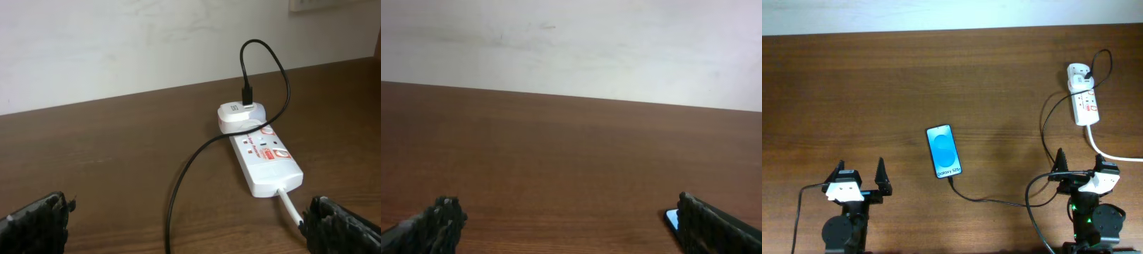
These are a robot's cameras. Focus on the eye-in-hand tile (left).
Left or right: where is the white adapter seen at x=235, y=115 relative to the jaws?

Right

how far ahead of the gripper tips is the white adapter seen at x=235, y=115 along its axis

About 26 cm

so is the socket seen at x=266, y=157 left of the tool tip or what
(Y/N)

N

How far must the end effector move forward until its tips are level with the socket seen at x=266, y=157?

About 20 cm

